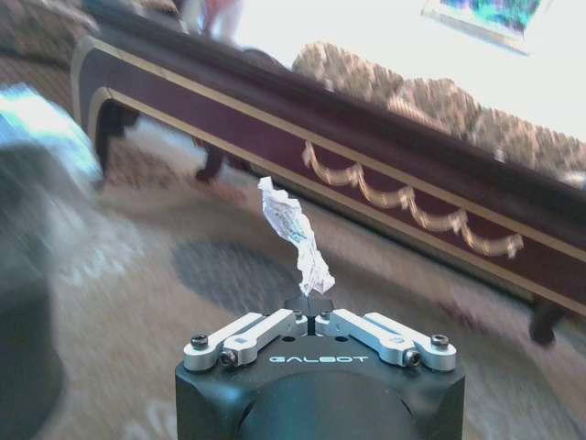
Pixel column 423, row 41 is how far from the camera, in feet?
Approx. 8.4 feet.
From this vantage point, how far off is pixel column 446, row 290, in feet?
Approx. 5.1 feet.
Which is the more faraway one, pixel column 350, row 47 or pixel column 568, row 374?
Pixel column 350, row 47.
